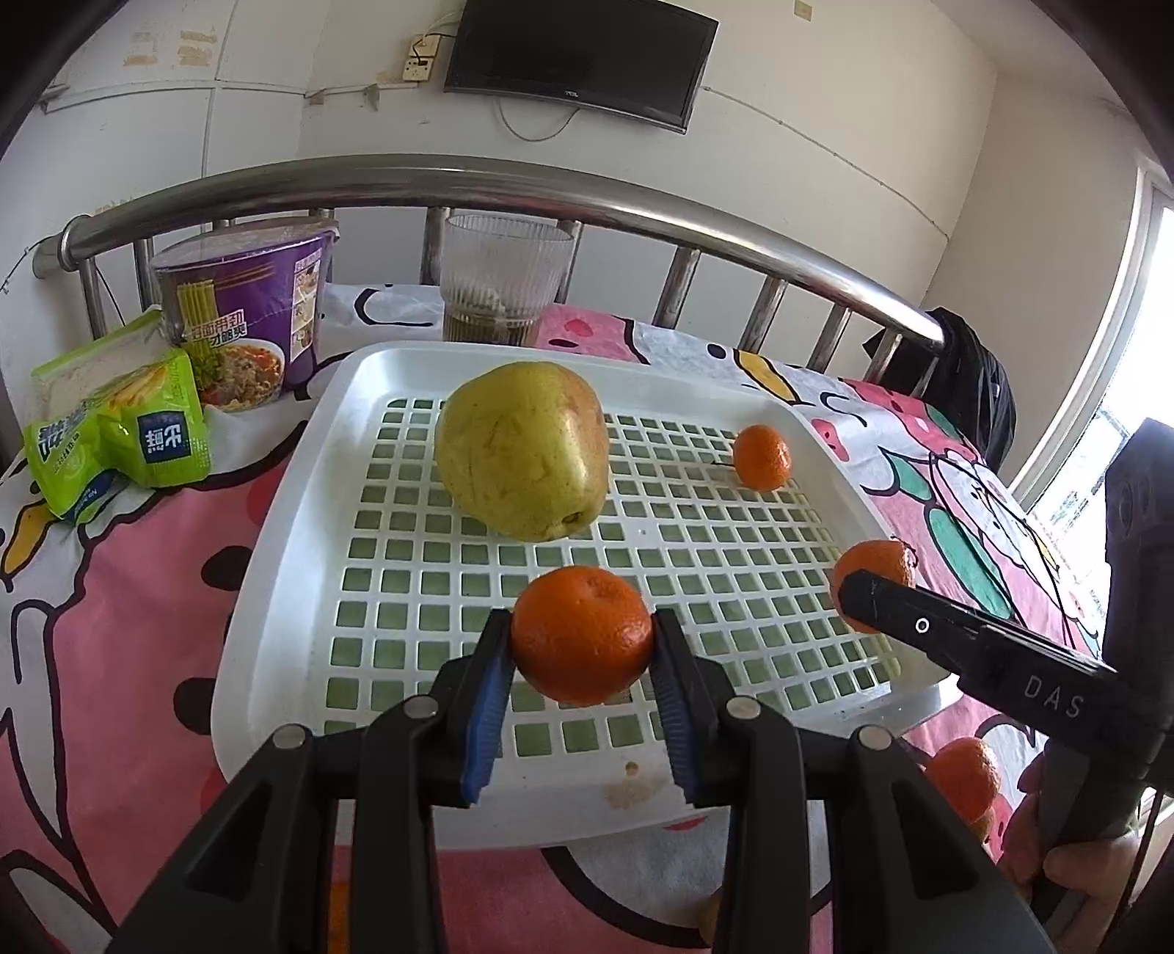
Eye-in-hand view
To keep the yellow-green pear at (523, 452) from colliding with the purple noodle cup at (243, 323), which sideways direction in the image should it not be moved, left or right? Answer: left
Which wording, farther from or closer to, turns 'the metal bed rail at (514, 184) is ___ the lens than the purple noodle cup at (243, 323)' into a correct statement? Answer: farther from
Using clock directions with 12 straight ahead, is the white slotted tray at (288, 529) nearer 9 o'clock or 3 o'clock for someone in front of the camera facing it? Answer: 3 o'clock
To bring the purple noodle cup at (243, 323) into the middle of the view after focusing on the yellow-green pear at (523, 452), should I tell the operator to pan left or right? Answer: left
If you swept your gaze across the photo from one side edge to the other, which edge, left or right, should you start from to reach the white slotted tray at (288, 529) as early as possible? Answer: left
In the camera image, the metal bed rail at (514, 184) is present on which side of the small orange at (764, 457): left or right? Answer: left
